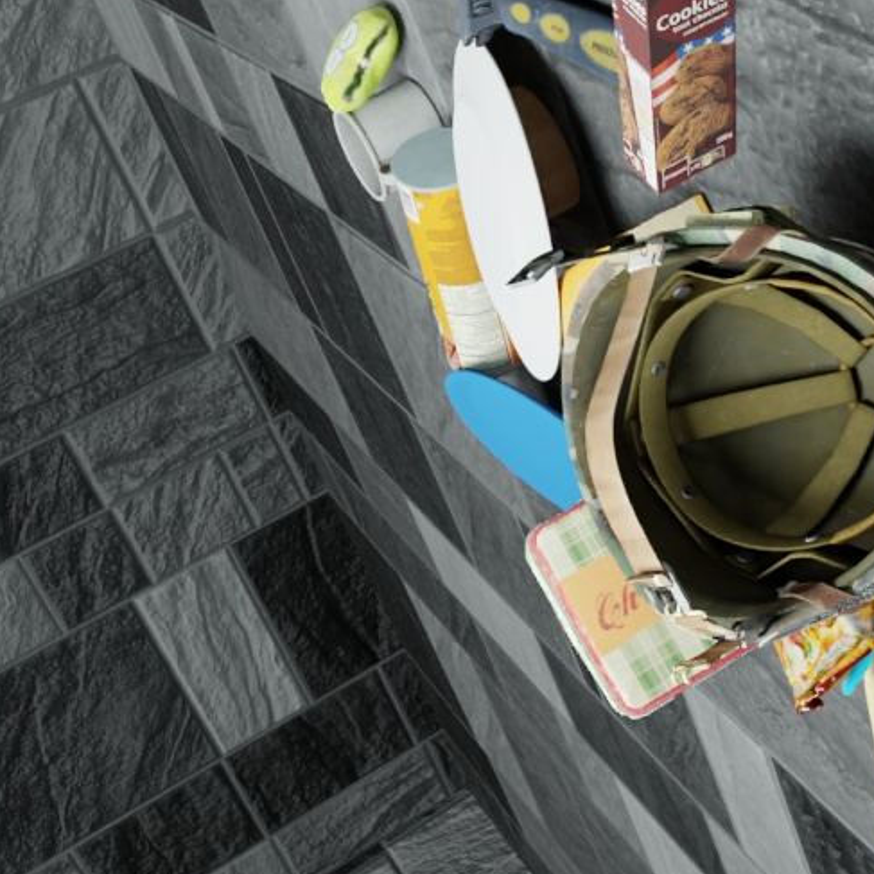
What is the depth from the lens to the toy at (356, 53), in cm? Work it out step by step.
Edges: (386, 6), (333, 111)
True size across the line of sight ~ 9.6 cm
Size in pixels = sqrt((386 - 333)**2 + (111 - 6)**2) = 118 px
Focal length ~ 1650 px
Depth = focal length * true size / size in pixels = 1650 * 9.6 / 118 = 134.2 cm
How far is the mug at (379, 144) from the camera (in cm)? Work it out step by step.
Edges: (347, 162), (441, 114)
True size across the line of sight ~ 8.8 cm
Size in pixels = sqrt((441 - 347)**2 + (162 - 114)**2) = 106 px
Depth = focal length * true size / size in pixels = 1650 * 8.8 / 106 = 137.0 cm
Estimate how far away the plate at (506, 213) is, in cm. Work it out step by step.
Edges: (467, 43), (542, 380)
True size across the line of sight ~ 23.8 cm
Size in pixels = sqrt((542 - 467)**2 + (380 - 43)**2) = 345 px
Depth = focal length * true size / size in pixels = 1650 * 23.8 / 345 = 113.8 cm
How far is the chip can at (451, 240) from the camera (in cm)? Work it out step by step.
Edges: (419, 133), (487, 373)
True size across the line of sight ~ 20.5 cm
Size in pixels = sqrt((487 - 419)**2 + (373 - 133)**2) = 249 px
Depth = focal length * true size / size in pixels = 1650 * 20.5 / 249 = 135.8 cm
